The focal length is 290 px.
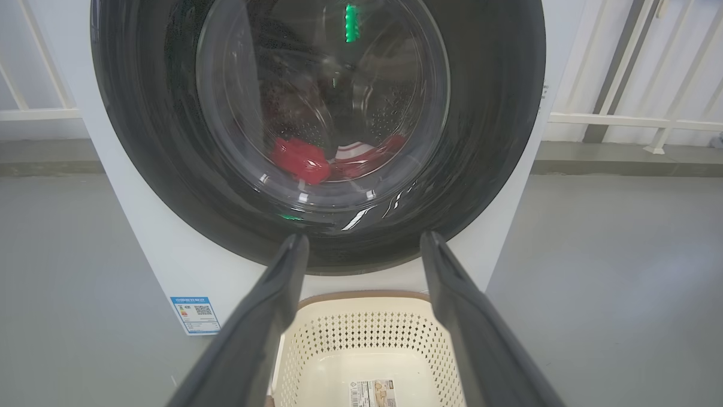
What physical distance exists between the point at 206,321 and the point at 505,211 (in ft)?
1.761

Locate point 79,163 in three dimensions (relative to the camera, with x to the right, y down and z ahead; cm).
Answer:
(-94.2, -13.5, 95.7)

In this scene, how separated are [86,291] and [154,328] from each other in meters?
0.196

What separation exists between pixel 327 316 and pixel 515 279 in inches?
20.15

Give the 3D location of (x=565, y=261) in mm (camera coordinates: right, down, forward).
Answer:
(587, 167, 817)

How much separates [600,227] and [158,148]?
4.089 feet

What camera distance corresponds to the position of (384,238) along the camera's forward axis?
0.431 m

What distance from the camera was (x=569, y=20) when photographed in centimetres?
30.9

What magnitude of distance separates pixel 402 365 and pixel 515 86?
48.2cm

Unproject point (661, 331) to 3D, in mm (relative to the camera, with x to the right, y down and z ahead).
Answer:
(710, 301, 640)

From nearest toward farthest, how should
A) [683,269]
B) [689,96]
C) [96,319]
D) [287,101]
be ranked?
1. [287,101]
2. [96,319]
3. [683,269]
4. [689,96]

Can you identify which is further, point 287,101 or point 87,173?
point 87,173

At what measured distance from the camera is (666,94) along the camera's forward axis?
120.8cm

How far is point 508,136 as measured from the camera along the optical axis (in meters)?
0.350

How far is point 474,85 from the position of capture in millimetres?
349

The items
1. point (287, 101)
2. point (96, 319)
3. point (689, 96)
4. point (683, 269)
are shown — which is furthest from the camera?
point (689, 96)

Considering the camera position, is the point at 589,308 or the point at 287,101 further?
the point at 589,308

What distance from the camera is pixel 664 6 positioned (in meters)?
1.049

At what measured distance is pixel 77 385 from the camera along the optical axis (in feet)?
1.455

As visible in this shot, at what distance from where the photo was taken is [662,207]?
3.707 ft

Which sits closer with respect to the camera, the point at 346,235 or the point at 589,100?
the point at 346,235

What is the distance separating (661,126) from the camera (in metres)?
1.258

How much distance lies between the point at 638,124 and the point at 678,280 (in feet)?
2.643
